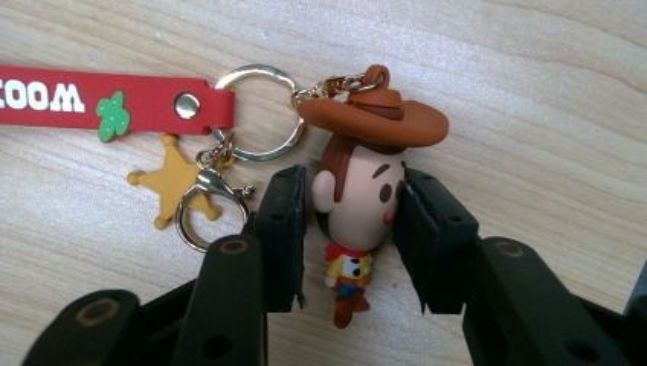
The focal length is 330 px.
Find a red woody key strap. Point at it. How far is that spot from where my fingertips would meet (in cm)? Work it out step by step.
Where the fingertips would meet: at (349, 202), depth ≈ 11.2 cm
Red woody key strap: at (110, 102), depth ≈ 9.6 cm
Forward = object depth − fingertip depth = 9.6 − 11.2 = -1.6 cm
Right of the fingertips ≈ -7.1 cm
Down from the fingertips ≈ -3.0 cm
Distance = √(forward² + right² + down²) = √((-1.6)² + (-7.1)² + (-3.0)²) = 7.9 cm
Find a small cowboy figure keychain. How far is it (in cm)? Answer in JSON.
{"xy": [380, 125], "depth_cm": 7.4}
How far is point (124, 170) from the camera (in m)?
0.104
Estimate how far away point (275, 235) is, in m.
0.071
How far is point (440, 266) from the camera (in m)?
0.073
